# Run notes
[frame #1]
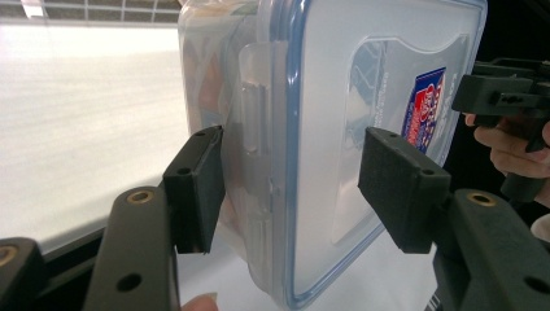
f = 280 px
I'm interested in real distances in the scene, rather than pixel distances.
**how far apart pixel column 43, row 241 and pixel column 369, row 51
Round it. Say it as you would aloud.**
Thirty-four centimetres

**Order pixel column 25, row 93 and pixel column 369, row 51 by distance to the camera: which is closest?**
Pixel column 369, row 51

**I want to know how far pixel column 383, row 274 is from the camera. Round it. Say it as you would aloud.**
Forty-eight centimetres

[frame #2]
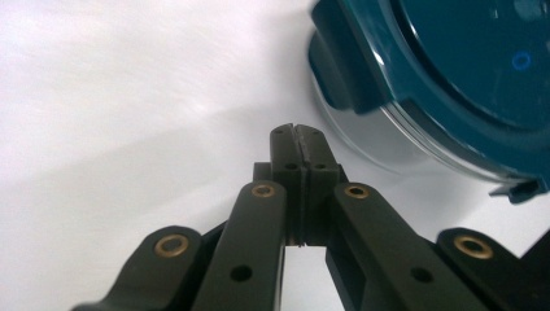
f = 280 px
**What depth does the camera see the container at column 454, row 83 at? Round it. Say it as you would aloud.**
Ten centimetres

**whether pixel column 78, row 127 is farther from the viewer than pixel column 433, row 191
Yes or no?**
No

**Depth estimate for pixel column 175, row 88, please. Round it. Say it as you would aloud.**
Fourteen centimetres

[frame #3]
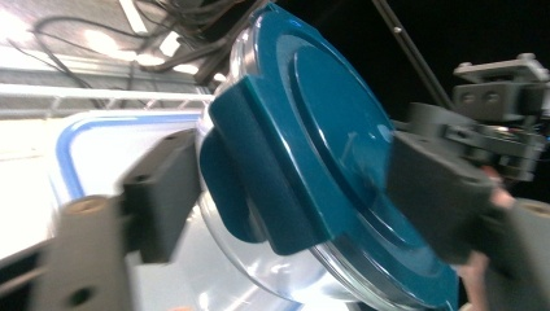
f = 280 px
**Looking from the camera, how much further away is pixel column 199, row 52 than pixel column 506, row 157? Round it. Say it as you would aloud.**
One hundred twenty-two centimetres

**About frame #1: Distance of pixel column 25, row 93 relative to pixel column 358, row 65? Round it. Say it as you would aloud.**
Forty-one centimetres

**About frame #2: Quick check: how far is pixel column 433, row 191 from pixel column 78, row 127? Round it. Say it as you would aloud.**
Twenty centimetres

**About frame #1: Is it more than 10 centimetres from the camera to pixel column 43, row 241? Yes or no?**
Yes

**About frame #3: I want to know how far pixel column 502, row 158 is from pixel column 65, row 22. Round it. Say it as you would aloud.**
One hundred sixty-five centimetres

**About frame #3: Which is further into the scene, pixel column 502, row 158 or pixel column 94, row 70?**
Pixel column 94, row 70

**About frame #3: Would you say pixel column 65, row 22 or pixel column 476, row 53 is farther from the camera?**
Pixel column 65, row 22

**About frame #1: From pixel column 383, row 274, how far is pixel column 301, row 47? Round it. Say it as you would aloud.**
Fifty centimetres

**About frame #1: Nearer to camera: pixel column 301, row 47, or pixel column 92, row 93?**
Pixel column 301, row 47

